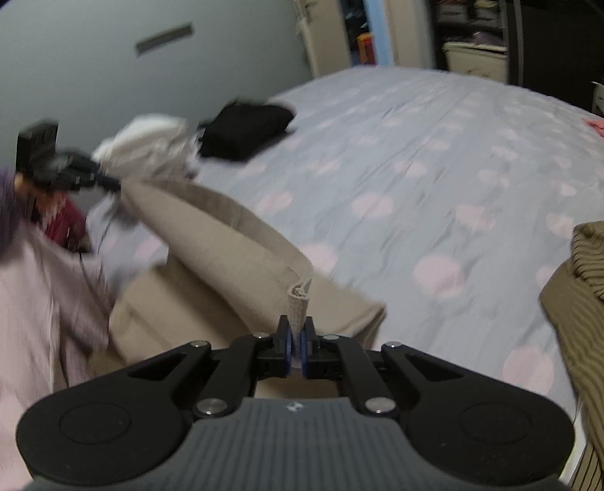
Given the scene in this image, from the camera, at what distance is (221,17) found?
1.519m

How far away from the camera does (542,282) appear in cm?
29.7

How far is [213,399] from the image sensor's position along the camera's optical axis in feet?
0.185

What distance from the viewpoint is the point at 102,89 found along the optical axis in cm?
123.5

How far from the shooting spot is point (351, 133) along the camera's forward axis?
2.384 ft

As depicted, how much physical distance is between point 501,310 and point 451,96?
93.1 centimetres

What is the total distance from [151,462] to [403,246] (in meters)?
0.411

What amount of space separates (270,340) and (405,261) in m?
0.318

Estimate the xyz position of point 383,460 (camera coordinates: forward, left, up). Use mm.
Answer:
(38, -15, -37)

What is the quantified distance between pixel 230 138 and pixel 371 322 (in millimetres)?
561

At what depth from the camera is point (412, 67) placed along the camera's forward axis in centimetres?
302.2

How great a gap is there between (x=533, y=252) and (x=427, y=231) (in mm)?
184

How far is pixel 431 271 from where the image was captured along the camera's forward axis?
1.184 ft

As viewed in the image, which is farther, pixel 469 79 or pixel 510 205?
pixel 469 79

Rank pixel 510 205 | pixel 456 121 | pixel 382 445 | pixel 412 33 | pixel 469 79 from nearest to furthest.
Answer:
1. pixel 382 445
2. pixel 510 205
3. pixel 456 121
4. pixel 469 79
5. pixel 412 33

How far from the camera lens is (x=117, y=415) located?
0.144 ft

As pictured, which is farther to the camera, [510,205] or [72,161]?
[510,205]

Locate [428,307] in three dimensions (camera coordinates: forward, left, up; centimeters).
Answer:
(32.4, -15.5, -7.5)

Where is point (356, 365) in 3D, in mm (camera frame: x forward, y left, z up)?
(78, -16, -35)

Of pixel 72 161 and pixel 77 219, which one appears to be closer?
pixel 72 161

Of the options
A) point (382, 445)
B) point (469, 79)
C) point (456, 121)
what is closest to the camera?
point (382, 445)

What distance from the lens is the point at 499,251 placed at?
0.356m

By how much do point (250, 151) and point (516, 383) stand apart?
2.433 feet
